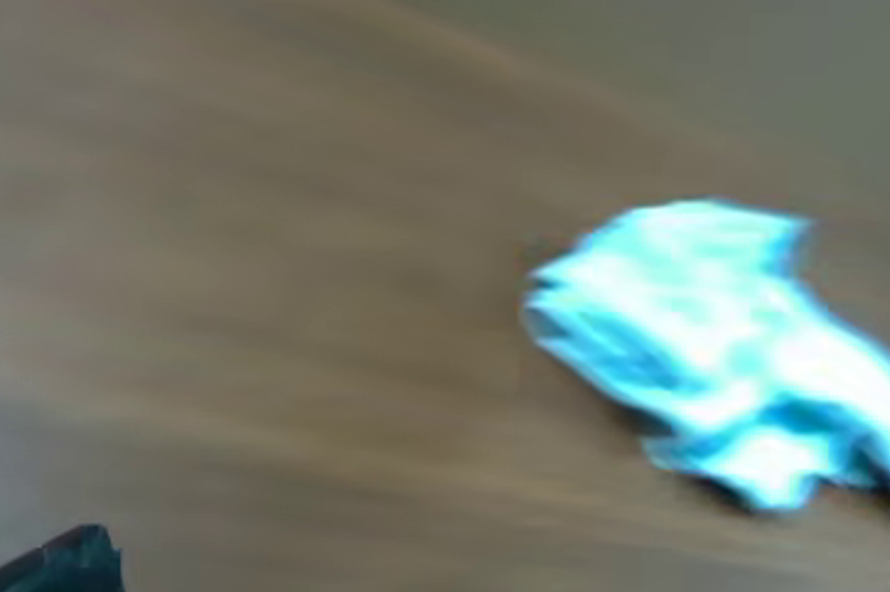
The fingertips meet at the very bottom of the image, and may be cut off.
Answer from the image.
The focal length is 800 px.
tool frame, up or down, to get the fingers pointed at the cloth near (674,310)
It's down in the gripper's frame.
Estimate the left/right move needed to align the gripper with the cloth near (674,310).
It's 6.7 cm to the right.
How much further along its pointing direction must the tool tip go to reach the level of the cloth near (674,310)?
Roughly 22.9 cm ahead of the tips.
